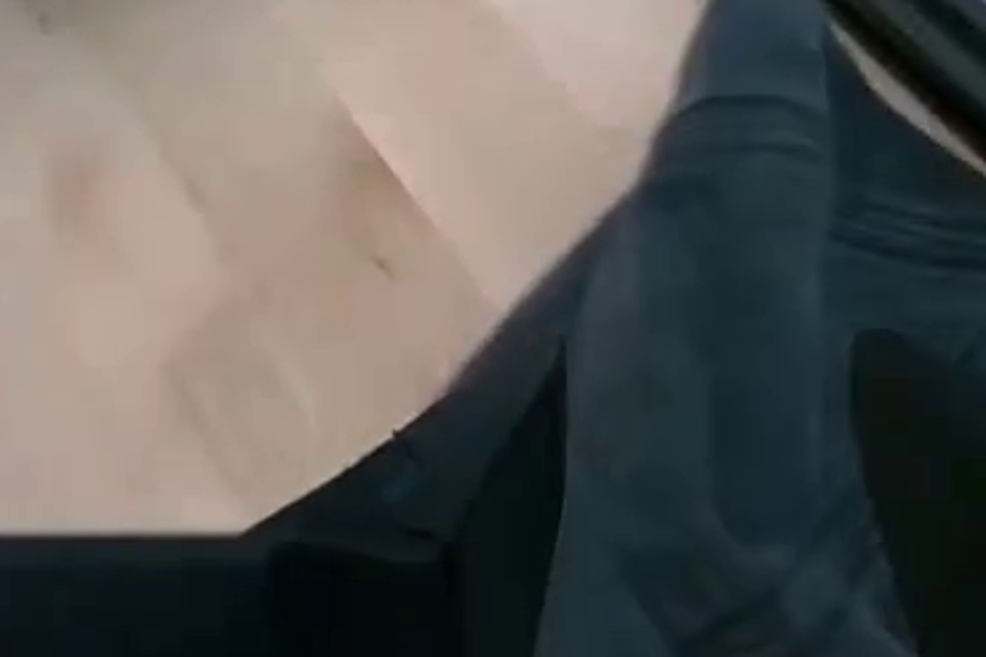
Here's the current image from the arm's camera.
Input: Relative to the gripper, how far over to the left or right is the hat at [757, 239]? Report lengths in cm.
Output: right by 1.5 cm
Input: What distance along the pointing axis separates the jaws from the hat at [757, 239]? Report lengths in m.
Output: roughly 0.047 m
